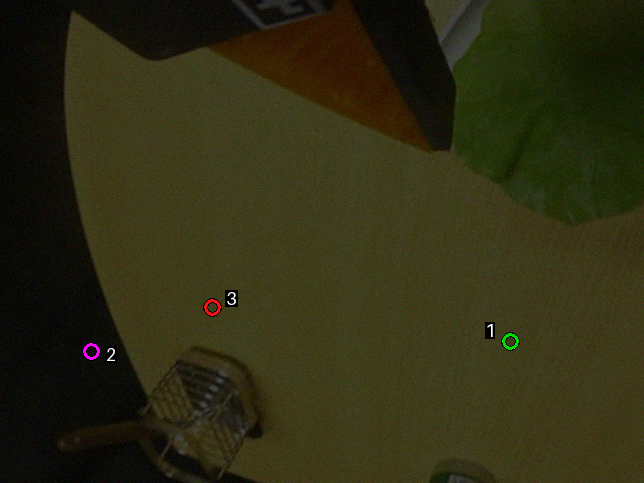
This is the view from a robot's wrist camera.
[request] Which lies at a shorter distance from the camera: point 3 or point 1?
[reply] Point 1.
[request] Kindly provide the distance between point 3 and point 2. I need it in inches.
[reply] About 22.4 inches.
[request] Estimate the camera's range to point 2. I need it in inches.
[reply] About 35.2 inches.
